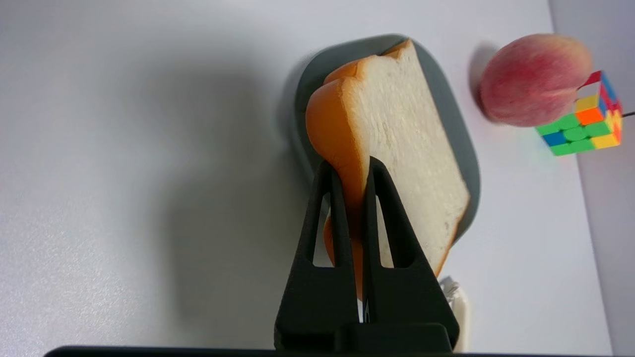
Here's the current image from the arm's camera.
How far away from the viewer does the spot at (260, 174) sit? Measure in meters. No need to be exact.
about 0.17 m
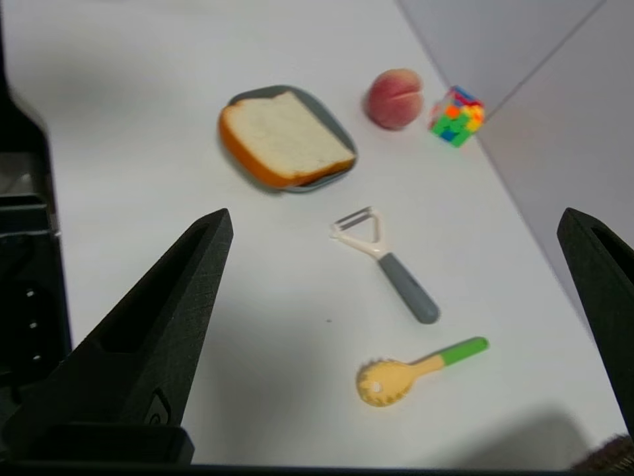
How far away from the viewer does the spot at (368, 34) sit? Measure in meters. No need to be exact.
about 0.75 m
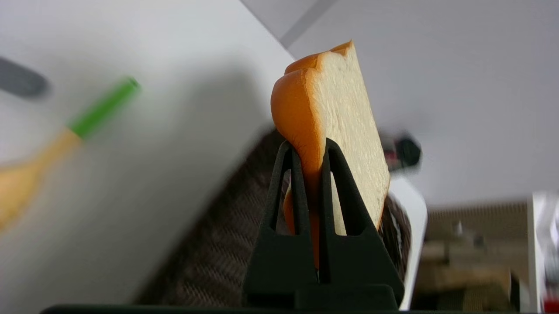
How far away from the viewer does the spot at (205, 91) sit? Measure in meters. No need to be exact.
about 0.35 m
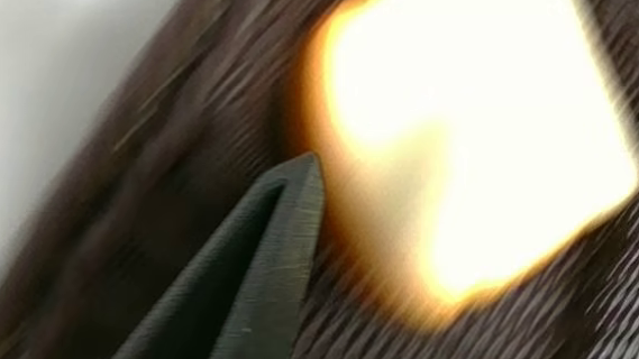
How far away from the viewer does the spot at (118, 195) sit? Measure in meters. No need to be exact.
about 0.17 m
